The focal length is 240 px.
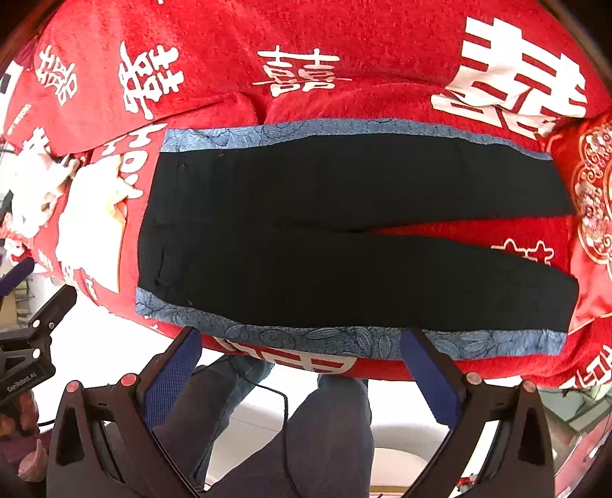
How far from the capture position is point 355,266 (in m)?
0.301

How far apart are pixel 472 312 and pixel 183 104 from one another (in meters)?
0.666

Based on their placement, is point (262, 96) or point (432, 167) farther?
point (262, 96)

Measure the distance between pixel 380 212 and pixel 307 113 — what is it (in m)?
0.234

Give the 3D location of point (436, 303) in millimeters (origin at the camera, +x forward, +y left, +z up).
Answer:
(271, -180, -56)

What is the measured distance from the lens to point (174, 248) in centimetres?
36.0

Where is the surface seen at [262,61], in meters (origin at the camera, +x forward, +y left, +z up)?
(0.326, 0.072, 0.381)

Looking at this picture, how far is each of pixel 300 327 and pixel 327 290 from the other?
0.062 meters

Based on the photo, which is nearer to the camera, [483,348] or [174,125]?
[483,348]

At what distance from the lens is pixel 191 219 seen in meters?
0.361

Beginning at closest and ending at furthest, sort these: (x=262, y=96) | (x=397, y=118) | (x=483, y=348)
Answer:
(x=483, y=348) < (x=397, y=118) < (x=262, y=96)

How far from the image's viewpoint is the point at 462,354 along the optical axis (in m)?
0.265

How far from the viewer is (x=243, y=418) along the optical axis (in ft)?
2.856

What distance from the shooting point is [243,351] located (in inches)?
15.74

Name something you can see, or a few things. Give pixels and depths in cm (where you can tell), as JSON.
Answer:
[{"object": "pants", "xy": [306, 245], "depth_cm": 31.9}, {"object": "red bedspread", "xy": [344, 46]}, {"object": "red embroidered cushion", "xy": [593, 199]}]

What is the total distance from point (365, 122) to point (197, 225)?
0.323 meters

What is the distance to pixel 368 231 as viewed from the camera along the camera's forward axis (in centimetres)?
31.0

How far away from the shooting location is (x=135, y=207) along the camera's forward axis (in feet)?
1.345
